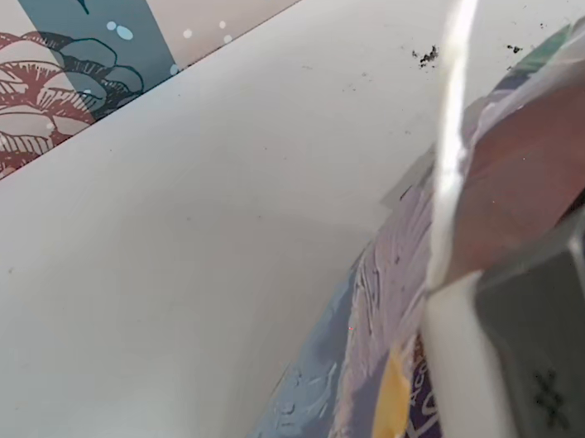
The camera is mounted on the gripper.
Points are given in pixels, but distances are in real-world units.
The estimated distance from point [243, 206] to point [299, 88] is 123 mm.
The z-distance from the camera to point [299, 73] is 513 mm.
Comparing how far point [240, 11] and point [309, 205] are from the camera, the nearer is point [309, 205].
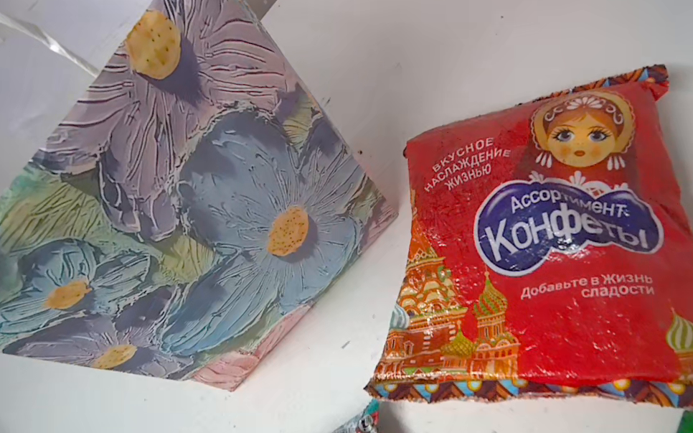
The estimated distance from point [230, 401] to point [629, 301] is 331 mm.
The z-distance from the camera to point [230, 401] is 436 mm.
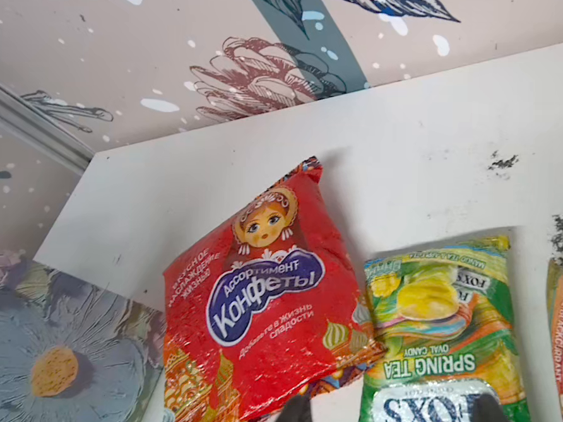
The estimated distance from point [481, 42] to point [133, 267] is 534 mm.
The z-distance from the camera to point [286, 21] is 529 mm.
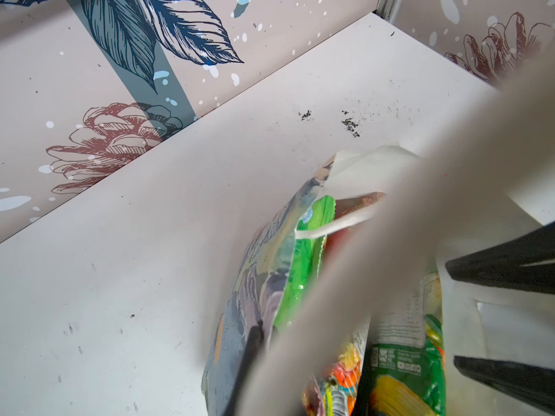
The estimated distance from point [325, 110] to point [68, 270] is 555 mm.
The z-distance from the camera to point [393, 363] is 157 mm.
